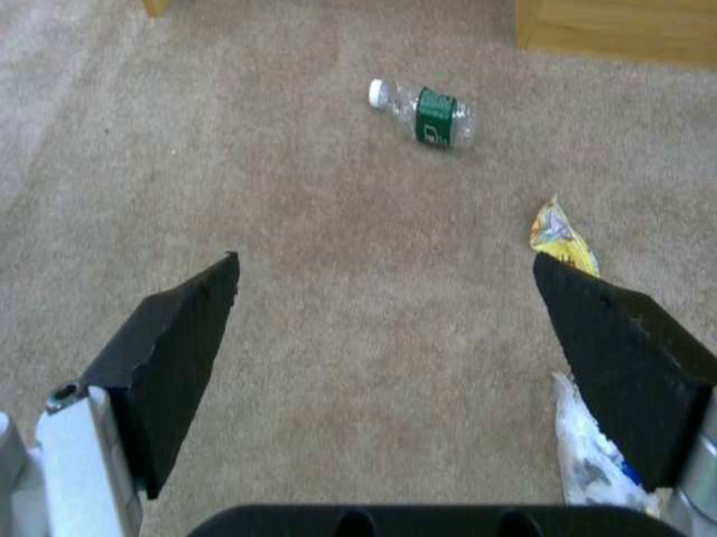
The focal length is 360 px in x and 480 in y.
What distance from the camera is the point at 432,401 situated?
40.2 centimetres

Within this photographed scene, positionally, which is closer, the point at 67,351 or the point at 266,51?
the point at 67,351

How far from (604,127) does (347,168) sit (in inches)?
15.02

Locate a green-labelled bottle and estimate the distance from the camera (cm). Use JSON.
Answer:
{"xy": [429, 118], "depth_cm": 48.2}

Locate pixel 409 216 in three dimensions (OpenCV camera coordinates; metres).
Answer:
(0.067, -0.051, 0.486)

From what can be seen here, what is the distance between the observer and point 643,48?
0.555 m

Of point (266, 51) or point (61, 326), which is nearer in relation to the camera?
point (61, 326)

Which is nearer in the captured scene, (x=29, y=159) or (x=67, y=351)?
(x=67, y=351)

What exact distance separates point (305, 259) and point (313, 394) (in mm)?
131

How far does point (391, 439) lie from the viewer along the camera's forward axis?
1.274 feet

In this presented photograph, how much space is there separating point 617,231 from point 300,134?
445 millimetres

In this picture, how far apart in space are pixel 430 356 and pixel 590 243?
243 mm

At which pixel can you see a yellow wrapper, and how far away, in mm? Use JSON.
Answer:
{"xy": [561, 236], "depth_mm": 442}

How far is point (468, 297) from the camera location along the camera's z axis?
1.454 feet

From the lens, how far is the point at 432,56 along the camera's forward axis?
23.28 inches

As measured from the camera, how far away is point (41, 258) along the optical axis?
0.481m

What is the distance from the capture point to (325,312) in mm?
442

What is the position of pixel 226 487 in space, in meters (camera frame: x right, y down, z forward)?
(-0.139, 0.173, 0.377)

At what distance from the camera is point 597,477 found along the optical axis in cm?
33.0
